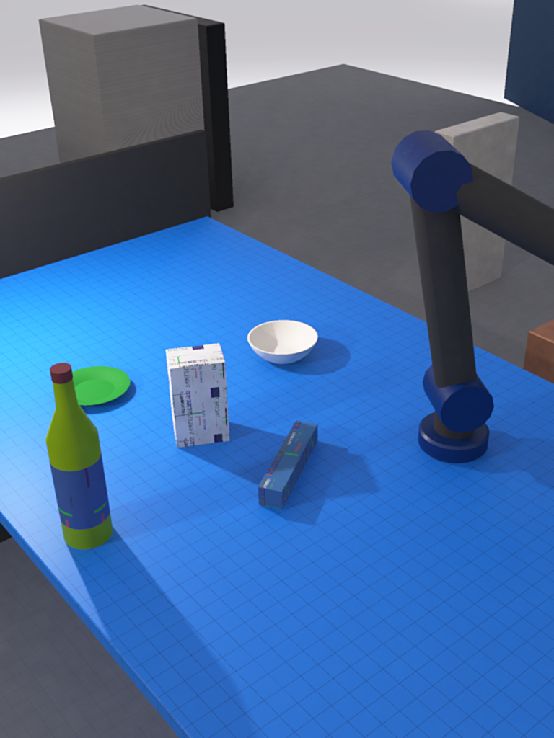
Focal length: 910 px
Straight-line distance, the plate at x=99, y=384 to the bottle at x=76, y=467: 0.50 meters.
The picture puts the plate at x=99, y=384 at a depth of 1.79 meters.
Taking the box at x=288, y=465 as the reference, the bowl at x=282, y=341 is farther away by 0.41 meters.
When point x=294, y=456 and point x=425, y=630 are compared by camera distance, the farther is point x=294, y=456.
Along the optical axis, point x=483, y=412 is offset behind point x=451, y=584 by 0.21 meters.
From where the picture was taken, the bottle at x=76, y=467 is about 1.31 meters away.
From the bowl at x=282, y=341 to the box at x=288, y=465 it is 0.47 meters.
